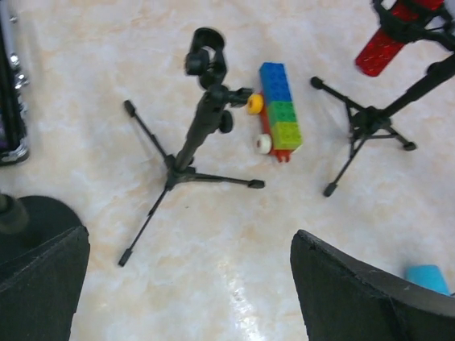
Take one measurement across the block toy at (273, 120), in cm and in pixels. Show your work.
Real span ≈ 14.0 cm
Edge pixels: (260, 67), (284, 161)
Apparent span = sqrt((284 - 260)^2 + (161 - 67)^2) = 97 px
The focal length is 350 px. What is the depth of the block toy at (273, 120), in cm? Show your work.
Distance = focal length * real span / apparent span = 350 * 14.0 / 97 = 50.5 cm
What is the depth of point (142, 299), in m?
0.392
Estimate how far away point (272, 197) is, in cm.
47.4
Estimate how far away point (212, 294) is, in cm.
41.1
